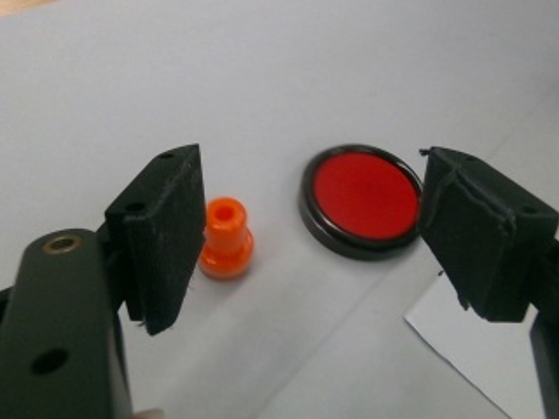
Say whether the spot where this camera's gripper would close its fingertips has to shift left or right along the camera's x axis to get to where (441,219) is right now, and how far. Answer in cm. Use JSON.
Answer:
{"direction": "right", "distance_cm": 3.7}

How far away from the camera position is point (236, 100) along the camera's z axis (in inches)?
9.46

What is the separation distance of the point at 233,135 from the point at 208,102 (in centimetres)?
3.2

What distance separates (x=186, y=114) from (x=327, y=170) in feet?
0.30

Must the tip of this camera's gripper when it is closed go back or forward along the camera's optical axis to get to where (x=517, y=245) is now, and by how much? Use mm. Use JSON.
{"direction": "back", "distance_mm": 31}

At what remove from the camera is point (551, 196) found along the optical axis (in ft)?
0.75

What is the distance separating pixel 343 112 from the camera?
0.25 m

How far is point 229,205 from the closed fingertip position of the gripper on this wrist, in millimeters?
51

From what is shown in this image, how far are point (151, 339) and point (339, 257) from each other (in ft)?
0.30

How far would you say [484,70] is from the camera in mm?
299

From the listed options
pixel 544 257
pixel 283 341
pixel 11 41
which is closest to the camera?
pixel 544 257

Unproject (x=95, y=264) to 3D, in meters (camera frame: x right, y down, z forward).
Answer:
(-0.034, 0.010, 0.070)

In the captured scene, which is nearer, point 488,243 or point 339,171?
point 488,243

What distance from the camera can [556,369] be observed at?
0.220 feet

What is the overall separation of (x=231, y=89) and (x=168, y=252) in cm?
18.3

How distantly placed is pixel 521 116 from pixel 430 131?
0.272 feet

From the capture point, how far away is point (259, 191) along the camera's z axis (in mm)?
202

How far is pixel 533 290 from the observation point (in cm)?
7.9

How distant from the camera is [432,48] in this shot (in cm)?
30.8

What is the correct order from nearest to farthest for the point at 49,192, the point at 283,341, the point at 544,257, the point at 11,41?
the point at 544,257
the point at 283,341
the point at 49,192
the point at 11,41

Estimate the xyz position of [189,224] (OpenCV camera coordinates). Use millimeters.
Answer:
(-24, 4, 101)

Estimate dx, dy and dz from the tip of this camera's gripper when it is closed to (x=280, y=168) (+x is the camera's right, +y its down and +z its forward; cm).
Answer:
(-0.7, -1.8, 10.5)

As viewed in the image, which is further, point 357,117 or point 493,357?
point 357,117

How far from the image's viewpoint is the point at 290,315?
16.5 cm

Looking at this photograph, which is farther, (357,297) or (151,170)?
(357,297)

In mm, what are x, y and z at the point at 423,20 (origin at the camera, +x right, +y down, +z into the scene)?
(128, -169, 333)

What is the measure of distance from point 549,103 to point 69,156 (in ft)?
1.09
